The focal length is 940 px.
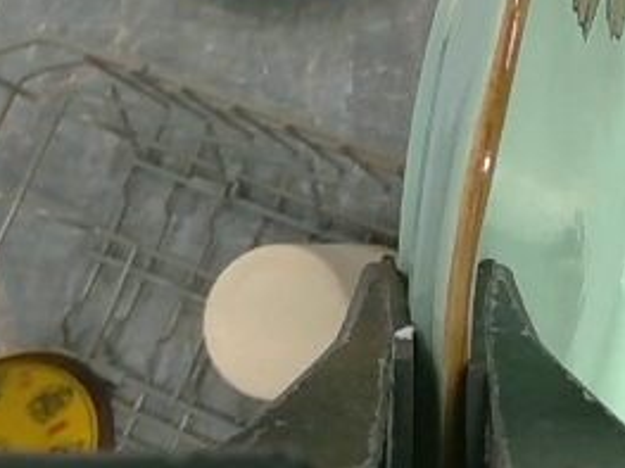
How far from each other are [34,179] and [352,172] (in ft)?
0.659

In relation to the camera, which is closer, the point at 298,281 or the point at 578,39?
the point at 578,39

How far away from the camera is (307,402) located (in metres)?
0.094

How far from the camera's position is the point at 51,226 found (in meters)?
0.583

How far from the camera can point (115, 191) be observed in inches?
22.56

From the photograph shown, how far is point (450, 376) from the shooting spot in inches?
4.07

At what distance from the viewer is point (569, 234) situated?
0.187m

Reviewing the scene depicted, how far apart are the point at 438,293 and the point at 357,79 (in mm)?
432

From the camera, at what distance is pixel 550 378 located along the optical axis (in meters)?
0.096

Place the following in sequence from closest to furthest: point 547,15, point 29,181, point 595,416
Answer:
point 595,416 < point 547,15 < point 29,181

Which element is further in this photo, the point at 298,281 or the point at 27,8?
the point at 27,8

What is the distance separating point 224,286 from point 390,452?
30.5cm

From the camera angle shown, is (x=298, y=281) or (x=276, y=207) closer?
(x=298, y=281)

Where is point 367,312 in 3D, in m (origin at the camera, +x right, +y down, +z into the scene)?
(0.007, 0.010, 0.121)

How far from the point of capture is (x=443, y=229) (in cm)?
11.4

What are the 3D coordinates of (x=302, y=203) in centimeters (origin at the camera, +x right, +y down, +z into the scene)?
(-0.4, -1.8, 53.2)

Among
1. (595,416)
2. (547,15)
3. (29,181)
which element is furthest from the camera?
(29,181)

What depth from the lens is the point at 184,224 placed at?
55.4 centimetres

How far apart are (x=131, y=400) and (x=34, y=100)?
0.196m

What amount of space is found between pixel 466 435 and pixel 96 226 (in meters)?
0.507

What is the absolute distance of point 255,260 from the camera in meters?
0.380

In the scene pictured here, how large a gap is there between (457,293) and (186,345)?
0.439 m

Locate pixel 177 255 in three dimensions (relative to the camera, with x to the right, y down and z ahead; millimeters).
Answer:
(-75, 11, 552)
